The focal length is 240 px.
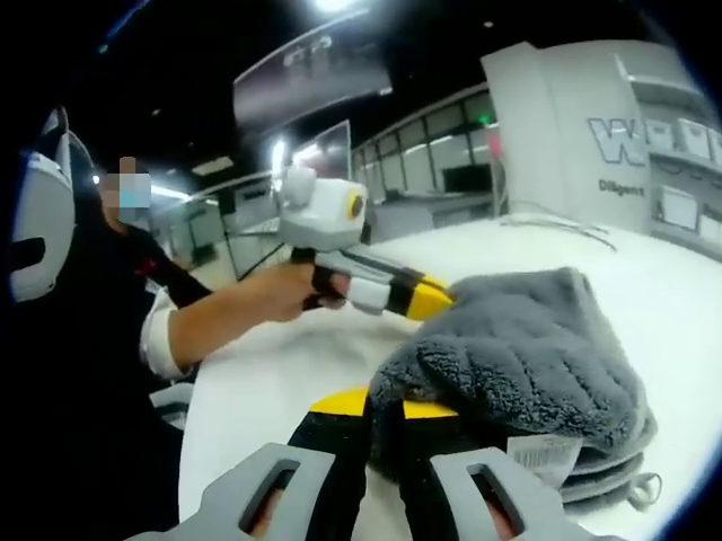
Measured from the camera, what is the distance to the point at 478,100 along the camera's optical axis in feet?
8.143

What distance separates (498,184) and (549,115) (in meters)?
1.089

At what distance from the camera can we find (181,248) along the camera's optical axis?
361.0 cm

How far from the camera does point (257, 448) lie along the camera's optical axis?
5.50 inches

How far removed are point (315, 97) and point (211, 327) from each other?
673 mm

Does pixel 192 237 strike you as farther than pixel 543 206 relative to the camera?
Yes

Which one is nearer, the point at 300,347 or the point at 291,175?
the point at 291,175

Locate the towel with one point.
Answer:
(530,349)

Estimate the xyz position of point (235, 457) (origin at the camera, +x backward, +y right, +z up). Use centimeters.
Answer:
(-12.8, -11.2, -14.1)

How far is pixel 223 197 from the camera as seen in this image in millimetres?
3569

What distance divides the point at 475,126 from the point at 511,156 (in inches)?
41.18

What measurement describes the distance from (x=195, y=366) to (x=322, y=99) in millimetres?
719

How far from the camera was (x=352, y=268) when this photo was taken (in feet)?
0.648

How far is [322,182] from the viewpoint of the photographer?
196 millimetres

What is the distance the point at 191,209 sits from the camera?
3.510m

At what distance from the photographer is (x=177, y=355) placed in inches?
9.18

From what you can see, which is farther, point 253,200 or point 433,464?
point 253,200

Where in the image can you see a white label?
(543,457)

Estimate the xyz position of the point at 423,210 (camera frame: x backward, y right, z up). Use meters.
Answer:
(-2.158, 0.455, 0.663)
